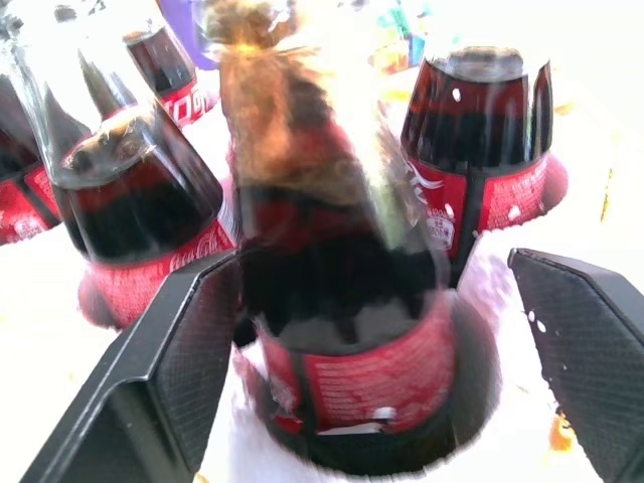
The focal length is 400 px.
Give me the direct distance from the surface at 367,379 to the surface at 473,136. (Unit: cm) roughly 8.9 centimetres
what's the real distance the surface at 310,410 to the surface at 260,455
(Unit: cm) roughly 1.6 centimetres
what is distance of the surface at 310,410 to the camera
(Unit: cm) roughly 10.0 centimetres
